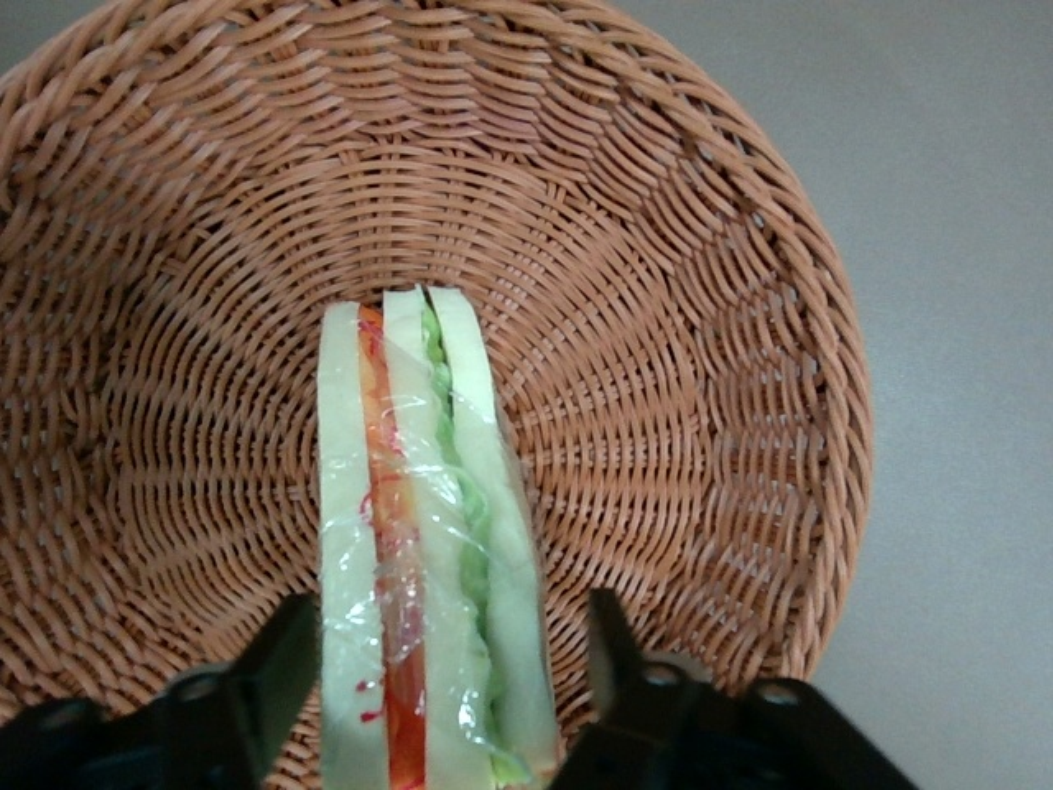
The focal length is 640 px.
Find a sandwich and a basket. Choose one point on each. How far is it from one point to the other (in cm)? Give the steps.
Sandwich: at (436, 683), depth ≈ 13.0 cm
Basket: at (224, 168), depth ≈ 20.6 cm
Offset in the image plane ≈ 15.6 cm
Depth offset = 20.6 - 13.0 = 7.6 cm
Straight-line distance = √(offset in the image plane² + depth offset²) = √(15.6² + 7.6²) = 17.4 cm
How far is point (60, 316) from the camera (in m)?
0.203
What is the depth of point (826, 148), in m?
0.229
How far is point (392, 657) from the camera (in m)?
0.133
